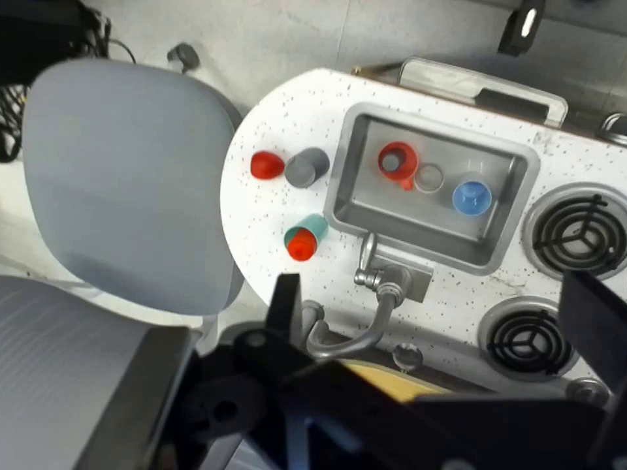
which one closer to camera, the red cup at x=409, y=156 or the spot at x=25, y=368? The closer one is the red cup at x=409, y=156.
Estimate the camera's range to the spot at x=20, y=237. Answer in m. It's about 2.008 meters away.
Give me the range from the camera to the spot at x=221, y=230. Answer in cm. The depth is 89.9 centimeters.
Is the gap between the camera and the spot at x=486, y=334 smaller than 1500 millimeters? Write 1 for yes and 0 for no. 1
